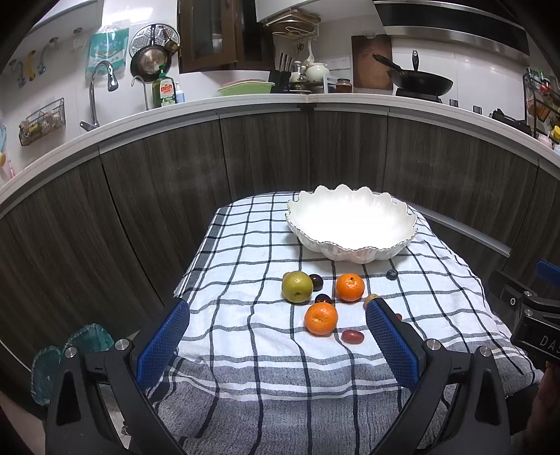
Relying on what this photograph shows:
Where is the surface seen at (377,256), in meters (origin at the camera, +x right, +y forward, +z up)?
(0.169, 0.334, -0.029)

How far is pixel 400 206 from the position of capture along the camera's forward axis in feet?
1.453

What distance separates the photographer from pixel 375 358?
0.732 ft

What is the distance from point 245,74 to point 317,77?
463 mm

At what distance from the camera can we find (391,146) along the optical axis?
651 millimetres

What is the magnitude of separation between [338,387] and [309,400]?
3.8 centimetres

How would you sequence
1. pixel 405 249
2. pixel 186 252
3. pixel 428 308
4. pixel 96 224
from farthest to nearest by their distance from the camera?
pixel 186 252
pixel 96 224
pixel 405 249
pixel 428 308

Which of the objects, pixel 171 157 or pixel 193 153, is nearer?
pixel 171 157

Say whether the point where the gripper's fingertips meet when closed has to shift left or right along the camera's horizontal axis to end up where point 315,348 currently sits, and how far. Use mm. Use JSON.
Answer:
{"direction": "right", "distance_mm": 49}

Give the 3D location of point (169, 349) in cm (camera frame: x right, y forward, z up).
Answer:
(-4.8, 7.8, -5.0)

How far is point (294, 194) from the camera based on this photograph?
0.676 metres

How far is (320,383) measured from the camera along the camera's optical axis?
0.208m

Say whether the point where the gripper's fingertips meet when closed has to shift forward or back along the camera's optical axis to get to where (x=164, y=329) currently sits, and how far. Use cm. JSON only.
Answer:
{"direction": "back", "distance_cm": 5.4}

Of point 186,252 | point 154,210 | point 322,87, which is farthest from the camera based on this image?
point 322,87

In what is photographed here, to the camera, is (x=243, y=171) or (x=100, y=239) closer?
(x=100, y=239)

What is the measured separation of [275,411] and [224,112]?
0.771 meters

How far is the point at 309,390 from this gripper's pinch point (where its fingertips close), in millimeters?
164

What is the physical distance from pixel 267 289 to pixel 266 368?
14.1cm

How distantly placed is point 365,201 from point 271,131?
1.592 ft

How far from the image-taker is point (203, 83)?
93.8 cm

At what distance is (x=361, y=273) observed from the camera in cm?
36.5

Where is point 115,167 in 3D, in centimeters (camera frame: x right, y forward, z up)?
(-45.1, 44.9, 19.7)

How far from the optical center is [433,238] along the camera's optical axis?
415 millimetres

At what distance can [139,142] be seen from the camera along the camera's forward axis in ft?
1.548

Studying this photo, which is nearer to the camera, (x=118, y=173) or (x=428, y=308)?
(x=428, y=308)

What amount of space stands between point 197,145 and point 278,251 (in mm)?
442

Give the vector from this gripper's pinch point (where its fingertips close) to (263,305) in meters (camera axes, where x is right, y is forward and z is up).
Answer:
(-0.022, 0.187, -0.068)
